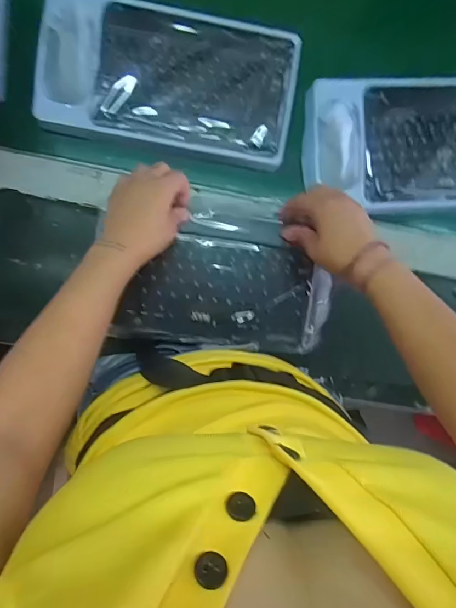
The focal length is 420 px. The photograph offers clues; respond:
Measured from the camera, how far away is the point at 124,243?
1.333 feet

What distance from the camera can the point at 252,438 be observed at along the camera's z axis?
0.647ft

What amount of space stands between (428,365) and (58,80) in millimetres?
544

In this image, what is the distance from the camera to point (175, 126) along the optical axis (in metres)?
0.569

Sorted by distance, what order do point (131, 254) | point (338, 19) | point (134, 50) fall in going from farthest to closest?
point (338, 19), point (134, 50), point (131, 254)

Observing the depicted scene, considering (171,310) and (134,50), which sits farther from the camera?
(134,50)

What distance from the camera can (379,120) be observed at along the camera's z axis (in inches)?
23.85

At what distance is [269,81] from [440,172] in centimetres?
26.7

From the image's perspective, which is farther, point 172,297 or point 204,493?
point 172,297

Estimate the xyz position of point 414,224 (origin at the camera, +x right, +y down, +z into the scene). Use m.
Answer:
(0.277, -0.116, 0.665)

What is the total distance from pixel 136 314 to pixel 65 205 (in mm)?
199

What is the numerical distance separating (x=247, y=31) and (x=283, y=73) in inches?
2.69

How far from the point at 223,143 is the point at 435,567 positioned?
53.4 cm

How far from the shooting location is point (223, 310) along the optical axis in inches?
20.31

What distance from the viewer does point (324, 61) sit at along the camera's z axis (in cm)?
88.0

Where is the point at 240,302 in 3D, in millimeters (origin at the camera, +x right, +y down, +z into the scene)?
(14, 0, 519)

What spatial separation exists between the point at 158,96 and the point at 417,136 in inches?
13.87

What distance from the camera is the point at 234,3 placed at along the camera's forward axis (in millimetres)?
851

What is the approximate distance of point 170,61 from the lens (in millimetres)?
570

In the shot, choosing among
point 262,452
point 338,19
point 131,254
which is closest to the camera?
point 262,452

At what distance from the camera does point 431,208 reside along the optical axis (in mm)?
651

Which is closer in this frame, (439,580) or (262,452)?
(439,580)

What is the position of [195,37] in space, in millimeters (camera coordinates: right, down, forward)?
(-43, -340, 575)
